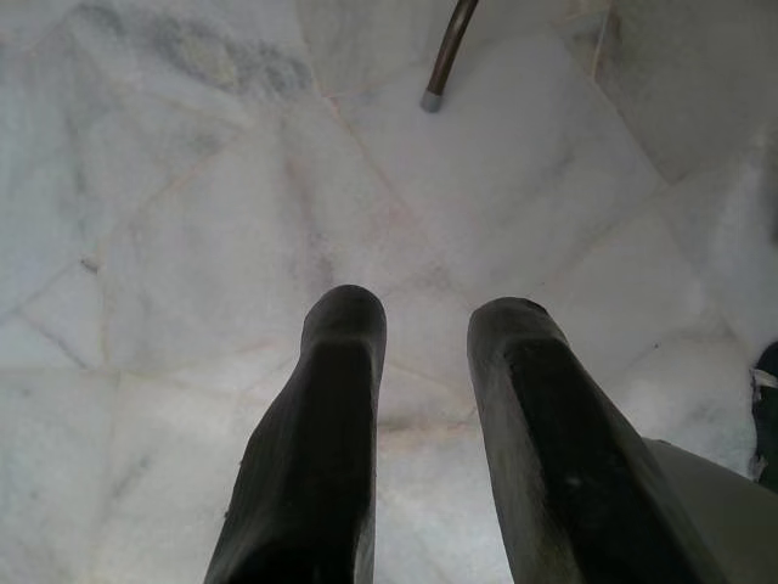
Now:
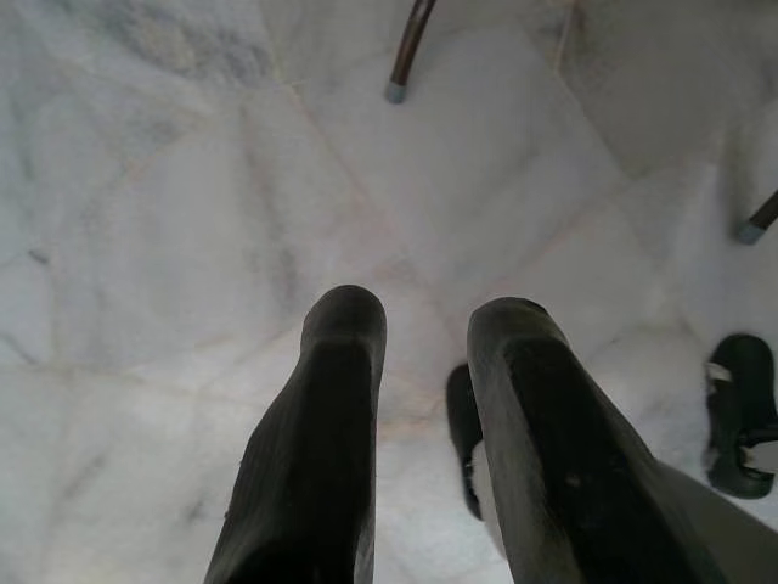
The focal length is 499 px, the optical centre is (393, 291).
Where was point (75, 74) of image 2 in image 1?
[125, 92]
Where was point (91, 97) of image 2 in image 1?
[139, 113]
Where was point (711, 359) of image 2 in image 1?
[757, 365]
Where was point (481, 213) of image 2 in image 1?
[518, 219]
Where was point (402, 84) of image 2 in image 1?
[439, 93]
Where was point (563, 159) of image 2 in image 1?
[599, 165]
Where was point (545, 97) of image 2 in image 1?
[580, 104]
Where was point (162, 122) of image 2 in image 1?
[205, 135]
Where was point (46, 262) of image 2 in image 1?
[96, 270]
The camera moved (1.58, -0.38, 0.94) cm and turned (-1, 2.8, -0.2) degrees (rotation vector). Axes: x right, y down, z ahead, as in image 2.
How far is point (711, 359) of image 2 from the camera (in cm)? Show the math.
Same point in image 1: (757, 365)
Lens distortion: small
Without the rotation = (757, 365) rotated by (1, -2.8, 0.2) degrees = (720, 355)
Parallax in x = 720 - 711 = 9 px, too small to triangulate
Depth by eye ≈ 61.3 cm
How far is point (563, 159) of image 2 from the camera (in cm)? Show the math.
Same point in image 1: (599, 165)
Lens distortion: small
Without the rotation = (599, 165) rotated by (1, -2.8, 0.2) degrees = (572, 159)
Parallax in x = 572 - 563 = 9 px, too small to triangulate
Depth by eye ≈ 62.8 cm
